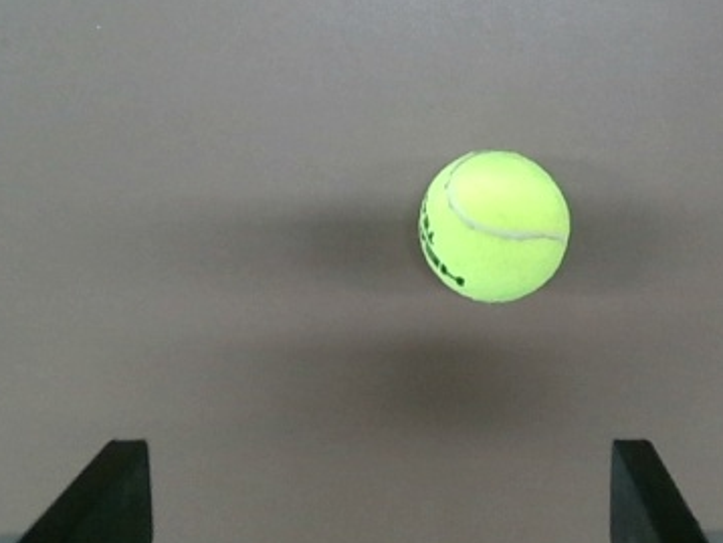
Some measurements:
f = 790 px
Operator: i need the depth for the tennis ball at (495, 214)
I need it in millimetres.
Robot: Depth: 317 mm.
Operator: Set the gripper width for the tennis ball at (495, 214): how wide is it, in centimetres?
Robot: About 6.3 cm.
